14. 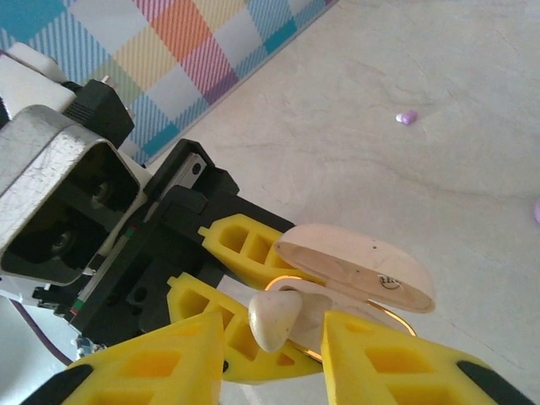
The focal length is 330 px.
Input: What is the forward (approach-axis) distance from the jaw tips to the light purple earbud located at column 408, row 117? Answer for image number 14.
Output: about 0.394 m
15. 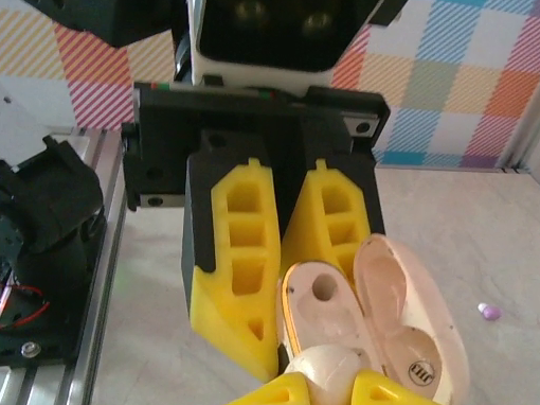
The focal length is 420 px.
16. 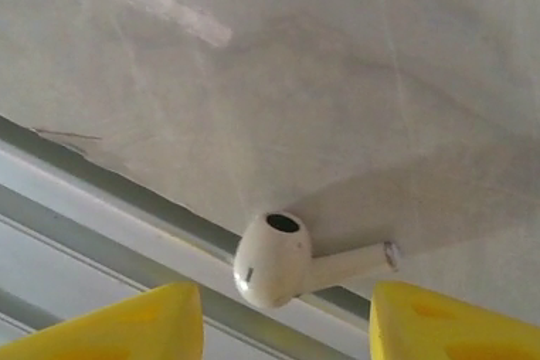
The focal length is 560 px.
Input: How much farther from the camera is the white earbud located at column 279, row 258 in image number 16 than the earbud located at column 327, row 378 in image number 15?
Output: 0.022 m
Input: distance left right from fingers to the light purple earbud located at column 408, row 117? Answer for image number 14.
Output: right 0.192 m
